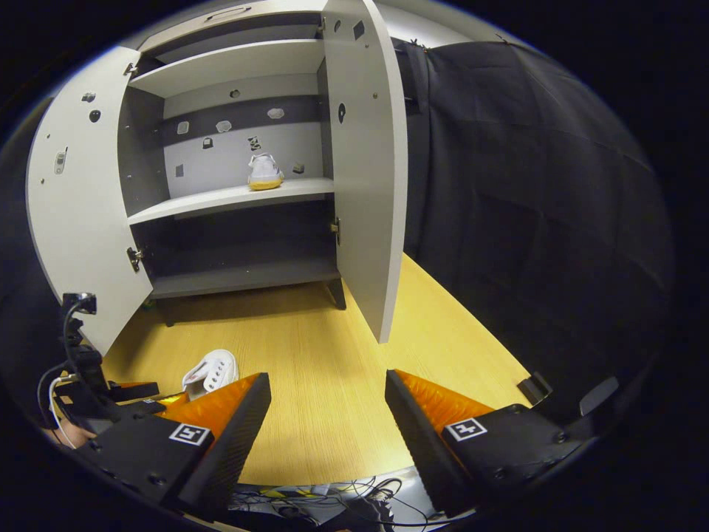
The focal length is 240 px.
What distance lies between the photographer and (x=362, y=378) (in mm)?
380

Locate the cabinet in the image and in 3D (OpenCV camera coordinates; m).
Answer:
(233,199), at (-0.221, -0.143, 0.381)

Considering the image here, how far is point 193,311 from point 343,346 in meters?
0.418

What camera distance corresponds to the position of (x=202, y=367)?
0.991 feet

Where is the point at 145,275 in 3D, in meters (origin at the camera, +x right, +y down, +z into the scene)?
(-0.457, 0.020, 0.364)

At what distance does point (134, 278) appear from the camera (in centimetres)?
32.4

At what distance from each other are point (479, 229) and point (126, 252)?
3.707ft

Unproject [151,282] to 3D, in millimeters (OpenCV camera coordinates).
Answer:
(-473, 42, 396)

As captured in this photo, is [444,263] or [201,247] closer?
[201,247]

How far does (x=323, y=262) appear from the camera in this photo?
1.780ft

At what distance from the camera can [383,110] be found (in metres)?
0.183

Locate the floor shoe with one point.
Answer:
(211, 372)

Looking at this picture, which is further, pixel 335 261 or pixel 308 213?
pixel 308 213

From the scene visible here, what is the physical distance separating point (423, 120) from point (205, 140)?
88.3 centimetres

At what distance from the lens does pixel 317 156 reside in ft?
2.098

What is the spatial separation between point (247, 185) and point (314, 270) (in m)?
0.386

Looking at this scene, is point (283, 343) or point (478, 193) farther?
point (478, 193)

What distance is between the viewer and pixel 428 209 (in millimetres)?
1073

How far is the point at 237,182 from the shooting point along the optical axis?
23.66 inches
